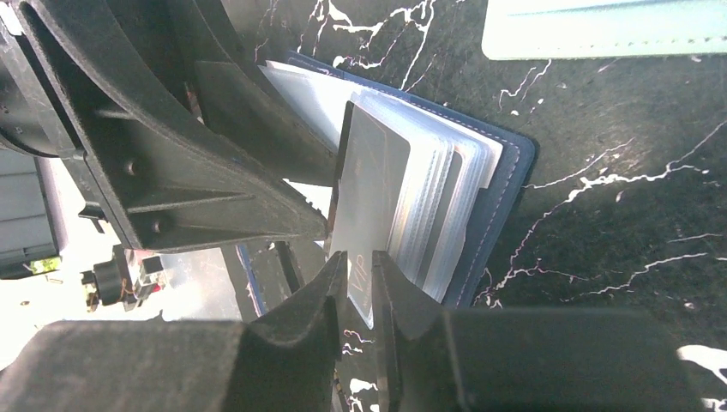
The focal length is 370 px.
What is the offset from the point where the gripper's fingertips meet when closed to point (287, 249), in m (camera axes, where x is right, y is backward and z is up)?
(-0.051, -0.136, -0.013)

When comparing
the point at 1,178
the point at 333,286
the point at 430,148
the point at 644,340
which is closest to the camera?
the point at 644,340

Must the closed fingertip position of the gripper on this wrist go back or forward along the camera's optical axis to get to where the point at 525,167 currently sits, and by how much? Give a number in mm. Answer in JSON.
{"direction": "back", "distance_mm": 27}

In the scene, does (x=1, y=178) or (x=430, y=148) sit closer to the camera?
(x=430, y=148)

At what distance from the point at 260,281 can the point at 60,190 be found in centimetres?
202.4

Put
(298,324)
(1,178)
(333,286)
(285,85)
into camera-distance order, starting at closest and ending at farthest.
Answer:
(298,324), (333,286), (285,85), (1,178)

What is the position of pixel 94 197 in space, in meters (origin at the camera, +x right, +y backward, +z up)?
(-0.112, -0.153, 0.005)

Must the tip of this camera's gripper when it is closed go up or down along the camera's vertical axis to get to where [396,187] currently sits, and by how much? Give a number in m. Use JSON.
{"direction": "up", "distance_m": 0.026}

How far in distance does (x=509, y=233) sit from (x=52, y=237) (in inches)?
90.08

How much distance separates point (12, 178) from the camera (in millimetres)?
1796

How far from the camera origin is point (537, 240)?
127 millimetres

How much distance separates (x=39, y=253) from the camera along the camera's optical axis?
175.1 cm

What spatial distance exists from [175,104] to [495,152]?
115 mm

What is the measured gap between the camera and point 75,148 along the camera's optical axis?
138 mm

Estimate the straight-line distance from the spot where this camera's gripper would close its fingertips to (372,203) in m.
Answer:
0.02

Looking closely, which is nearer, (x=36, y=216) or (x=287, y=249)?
(x=287, y=249)

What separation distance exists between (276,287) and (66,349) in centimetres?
28.8

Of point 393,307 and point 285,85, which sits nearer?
point 393,307

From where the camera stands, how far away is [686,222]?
0.10 metres

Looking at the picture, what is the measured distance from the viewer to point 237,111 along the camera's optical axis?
0.575 ft

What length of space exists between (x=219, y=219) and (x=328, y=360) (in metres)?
0.11

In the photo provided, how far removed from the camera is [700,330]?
9.7 centimetres

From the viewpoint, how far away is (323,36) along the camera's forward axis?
0.20m

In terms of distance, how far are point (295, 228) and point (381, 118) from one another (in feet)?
0.20

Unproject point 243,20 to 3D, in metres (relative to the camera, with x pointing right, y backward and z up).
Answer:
(-0.086, -0.263, 0.135)

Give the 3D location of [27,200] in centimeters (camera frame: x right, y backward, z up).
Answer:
(-164.6, -179.4, 4.6)

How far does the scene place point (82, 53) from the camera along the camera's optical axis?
11.0cm
